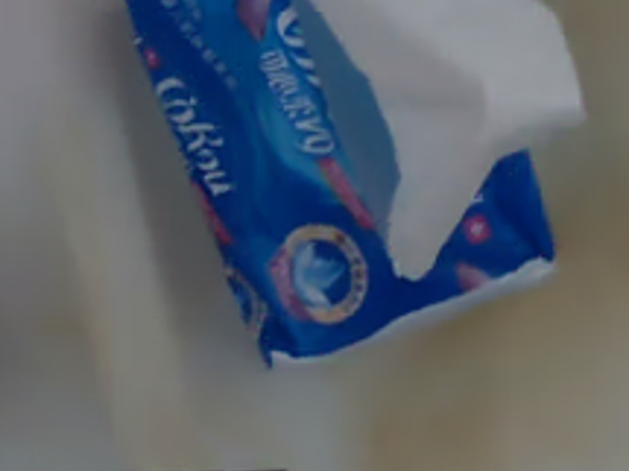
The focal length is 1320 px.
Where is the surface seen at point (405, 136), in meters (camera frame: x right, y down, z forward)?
(0.023, -0.026, 0.344)

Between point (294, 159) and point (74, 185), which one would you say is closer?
point (294, 159)

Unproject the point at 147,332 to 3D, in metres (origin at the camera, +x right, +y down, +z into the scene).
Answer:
(-0.056, 0.032, 0.441)

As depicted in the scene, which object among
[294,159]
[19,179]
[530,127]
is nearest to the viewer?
[530,127]

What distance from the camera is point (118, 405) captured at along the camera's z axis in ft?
1.45

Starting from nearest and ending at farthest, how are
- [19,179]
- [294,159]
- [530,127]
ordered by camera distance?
[530,127]
[294,159]
[19,179]

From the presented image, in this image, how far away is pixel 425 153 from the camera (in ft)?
1.11

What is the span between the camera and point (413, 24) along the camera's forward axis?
356 millimetres

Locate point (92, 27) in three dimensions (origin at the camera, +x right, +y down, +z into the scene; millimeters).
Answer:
(-75, -70, 436)

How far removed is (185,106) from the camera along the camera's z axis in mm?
385

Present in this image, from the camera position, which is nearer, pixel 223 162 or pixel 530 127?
pixel 530 127

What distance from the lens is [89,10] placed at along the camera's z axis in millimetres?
436

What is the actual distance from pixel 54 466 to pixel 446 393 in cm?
13.3

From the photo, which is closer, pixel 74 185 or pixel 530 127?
pixel 530 127

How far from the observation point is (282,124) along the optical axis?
375 millimetres

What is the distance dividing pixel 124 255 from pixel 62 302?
0.03 metres

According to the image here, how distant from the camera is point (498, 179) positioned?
1.265 ft

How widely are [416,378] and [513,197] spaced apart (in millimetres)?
85

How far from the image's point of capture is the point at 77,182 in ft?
1.44

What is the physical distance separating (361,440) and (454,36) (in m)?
0.15

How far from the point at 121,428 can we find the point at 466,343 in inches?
4.65

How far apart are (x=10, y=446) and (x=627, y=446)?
203mm

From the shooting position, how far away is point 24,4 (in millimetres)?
436
